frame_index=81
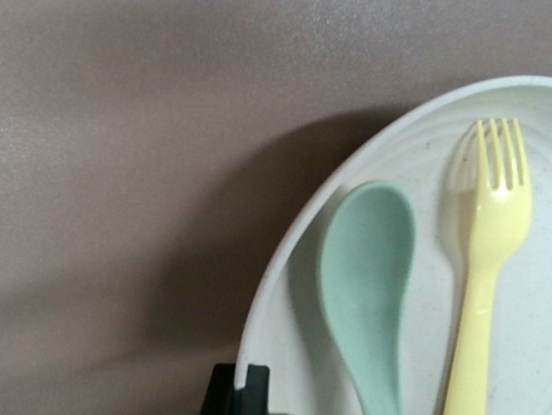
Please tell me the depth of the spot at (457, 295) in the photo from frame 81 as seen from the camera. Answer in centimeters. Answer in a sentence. In camera coordinates, the spot at (457, 295) in the photo from frame 81 has a depth of 20.8cm.
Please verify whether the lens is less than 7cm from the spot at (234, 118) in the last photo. No.
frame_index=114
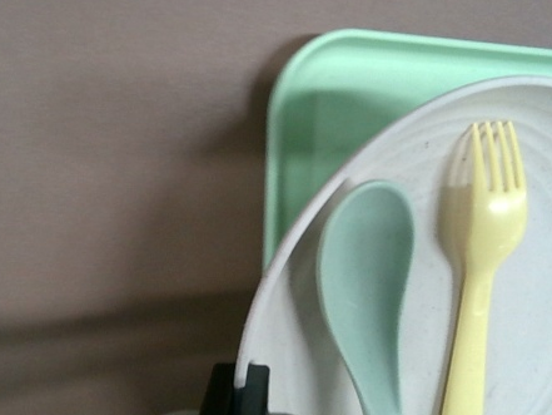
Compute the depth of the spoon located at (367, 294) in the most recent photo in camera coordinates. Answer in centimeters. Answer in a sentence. Measured from the camera, the spoon located at (367, 294) in the most recent photo is 16.6cm away.
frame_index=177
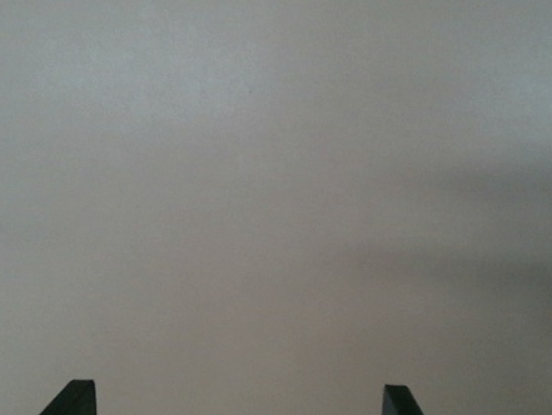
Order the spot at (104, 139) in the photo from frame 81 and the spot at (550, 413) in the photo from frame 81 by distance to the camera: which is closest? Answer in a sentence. Out of the spot at (104, 139) in the photo from frame 81 and the spot at (550, 413) in the photo from frame 81, closest to the camera is the spot at (104, 139) in the photo from frame 81.
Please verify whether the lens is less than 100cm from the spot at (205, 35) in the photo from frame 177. Yes.
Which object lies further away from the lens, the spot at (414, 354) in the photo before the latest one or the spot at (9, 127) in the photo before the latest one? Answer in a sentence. Of the spot at (414, 354) in the photo before the latest one and the spot at (9, 127) in the photo before the latest one, the one sitting further away is the spot at (414, 354) in the photo before the latest one.
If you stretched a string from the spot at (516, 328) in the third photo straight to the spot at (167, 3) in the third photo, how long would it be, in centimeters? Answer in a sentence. The distance from the spot at (516, 328) in the third photo to the spot at (167, 3) in the third photo is 55.9cm.
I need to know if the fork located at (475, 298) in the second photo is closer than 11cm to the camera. No.
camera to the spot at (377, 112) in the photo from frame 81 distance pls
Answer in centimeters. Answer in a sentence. The spot at (377, 112) in the photo from frame 81 lies at roughly 18.8cm from the camera.
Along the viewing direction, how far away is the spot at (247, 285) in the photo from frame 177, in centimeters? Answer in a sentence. The estimated depth of the spot at (247, 285) in the photo from frame 177 from the camera is 60.0cm.
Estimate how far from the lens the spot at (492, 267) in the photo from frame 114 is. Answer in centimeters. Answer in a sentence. Measured from the camera, the spot at (492, 267) in the photo from frame 114 is 19.7cm away.
